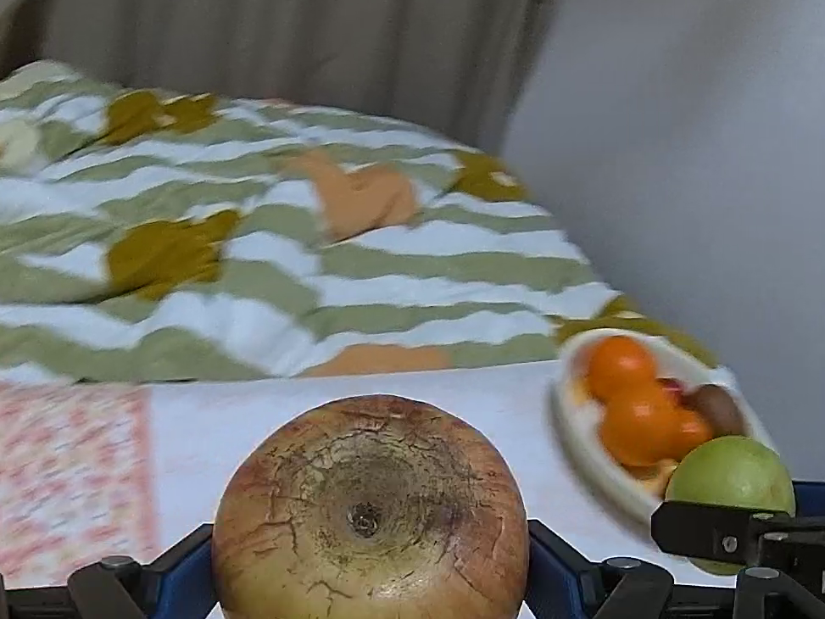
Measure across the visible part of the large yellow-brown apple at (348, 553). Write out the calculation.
Physical size ≈ 6.3 cm
Edge pixels: (212, 562), (526, 543)
Size in pixels = √((526 − 212)² + (562 − 543)²) = 315 px
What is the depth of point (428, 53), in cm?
137.5
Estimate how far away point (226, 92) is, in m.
1.302
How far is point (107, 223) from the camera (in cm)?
74.8
